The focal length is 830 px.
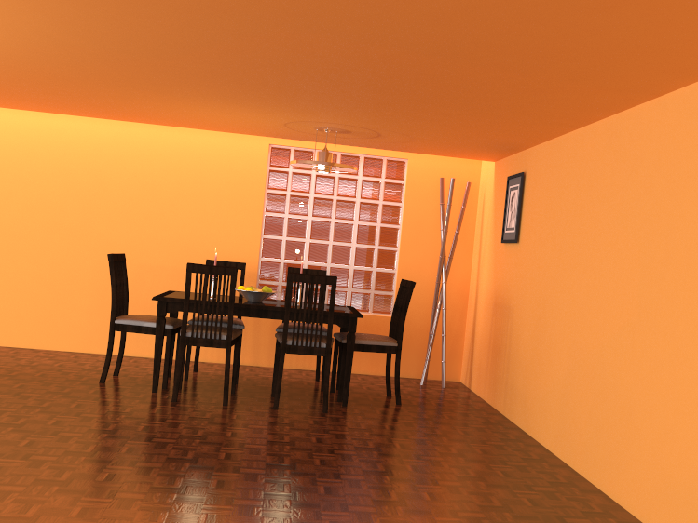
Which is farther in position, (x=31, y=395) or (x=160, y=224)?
(x=160, y=224)

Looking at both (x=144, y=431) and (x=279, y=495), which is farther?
(x=144, y=431)

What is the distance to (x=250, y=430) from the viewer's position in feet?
13.8

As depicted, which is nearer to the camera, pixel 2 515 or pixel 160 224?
pixel 2 515

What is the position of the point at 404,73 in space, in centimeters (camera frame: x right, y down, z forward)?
(23, -79, 345)

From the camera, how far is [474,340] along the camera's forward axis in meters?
6.20

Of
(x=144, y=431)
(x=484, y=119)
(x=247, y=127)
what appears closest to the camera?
(x=144, y=431)

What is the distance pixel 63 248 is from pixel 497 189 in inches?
128

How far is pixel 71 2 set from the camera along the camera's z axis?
2893 mm

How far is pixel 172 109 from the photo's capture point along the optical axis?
510 cm

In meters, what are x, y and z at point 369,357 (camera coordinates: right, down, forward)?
(0.16, 0.76, 6.48)

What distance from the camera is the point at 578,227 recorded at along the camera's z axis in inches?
166

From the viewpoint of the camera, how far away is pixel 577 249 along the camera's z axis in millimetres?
4195

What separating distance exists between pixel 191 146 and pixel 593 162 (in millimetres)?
3318

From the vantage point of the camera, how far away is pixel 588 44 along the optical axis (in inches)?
108

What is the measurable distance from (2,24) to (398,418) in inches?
115

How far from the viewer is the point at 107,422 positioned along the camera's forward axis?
4.09 meters

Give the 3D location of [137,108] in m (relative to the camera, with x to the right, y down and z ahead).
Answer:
(-1.31, -0.95, 5.21)

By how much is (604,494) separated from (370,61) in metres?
2.10

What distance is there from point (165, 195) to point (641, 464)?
422 centimetres

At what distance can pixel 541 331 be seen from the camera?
4633 millimetres

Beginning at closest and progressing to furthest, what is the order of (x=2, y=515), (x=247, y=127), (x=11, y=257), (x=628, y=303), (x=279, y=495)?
(x=2, y=515)
(x=279, y=495)
(x=628, y=303)
(x=247, y=127)
(x=11, y=257)

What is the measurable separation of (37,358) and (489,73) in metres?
3.99
